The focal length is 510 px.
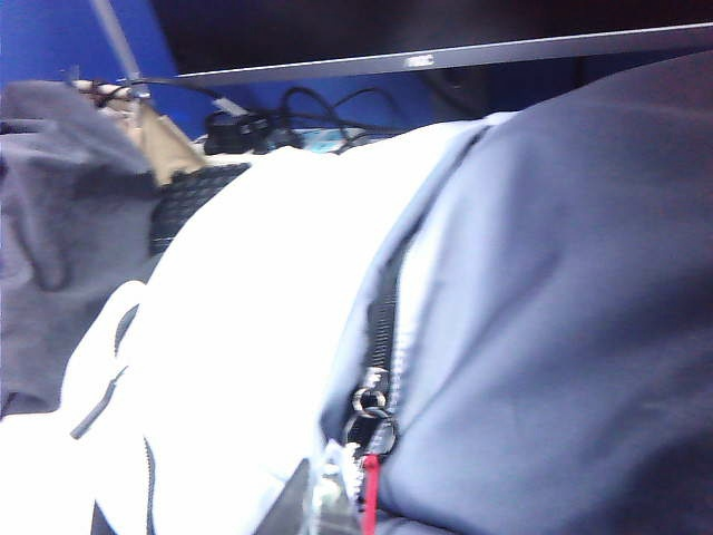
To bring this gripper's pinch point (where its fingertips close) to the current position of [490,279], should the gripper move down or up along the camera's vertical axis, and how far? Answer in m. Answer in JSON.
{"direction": "up", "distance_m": 0.031}

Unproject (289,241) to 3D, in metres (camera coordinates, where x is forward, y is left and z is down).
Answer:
(0.327, 0.048, -0.016)

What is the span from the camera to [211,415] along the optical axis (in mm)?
262

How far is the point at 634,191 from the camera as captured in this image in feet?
0.623

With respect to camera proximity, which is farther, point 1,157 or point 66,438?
point 1,157

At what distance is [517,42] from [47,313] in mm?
445

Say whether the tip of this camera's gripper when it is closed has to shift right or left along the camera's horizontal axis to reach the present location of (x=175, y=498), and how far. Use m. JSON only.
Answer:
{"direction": "left", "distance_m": 0.084}

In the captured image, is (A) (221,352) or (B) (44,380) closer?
(A) (221,352)

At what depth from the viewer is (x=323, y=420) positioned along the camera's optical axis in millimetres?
216

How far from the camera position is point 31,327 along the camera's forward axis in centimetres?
39.7

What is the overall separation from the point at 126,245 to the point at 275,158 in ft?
0.652

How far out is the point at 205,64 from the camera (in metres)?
0.581

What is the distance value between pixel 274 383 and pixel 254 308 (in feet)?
0.177

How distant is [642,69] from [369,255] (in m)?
0.174

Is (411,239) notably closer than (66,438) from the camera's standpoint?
Yes

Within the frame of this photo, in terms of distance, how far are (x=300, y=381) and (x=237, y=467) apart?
49 mm

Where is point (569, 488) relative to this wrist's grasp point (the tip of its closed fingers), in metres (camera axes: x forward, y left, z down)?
(0.063, -0.074, 0.032)

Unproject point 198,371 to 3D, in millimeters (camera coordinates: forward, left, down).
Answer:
(280, 90, 58)

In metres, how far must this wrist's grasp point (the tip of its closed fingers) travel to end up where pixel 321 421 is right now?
0.125

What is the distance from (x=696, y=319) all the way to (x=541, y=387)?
0.051m

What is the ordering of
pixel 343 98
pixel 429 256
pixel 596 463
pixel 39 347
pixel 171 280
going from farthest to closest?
1. pixel 343 98
2. pixel 39 347
3. pixel 171 280
4. pixel 429 256
5. pixel 596 463

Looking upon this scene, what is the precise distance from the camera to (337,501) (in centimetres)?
8.3

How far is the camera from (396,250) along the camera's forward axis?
26.1 centimetres

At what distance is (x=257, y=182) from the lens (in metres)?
0.387

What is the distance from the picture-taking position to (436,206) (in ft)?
0.848

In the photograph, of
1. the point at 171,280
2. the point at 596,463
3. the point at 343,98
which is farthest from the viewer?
the point at 343,98

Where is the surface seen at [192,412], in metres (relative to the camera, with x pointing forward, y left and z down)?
(0.268, 0.090, 0.077)
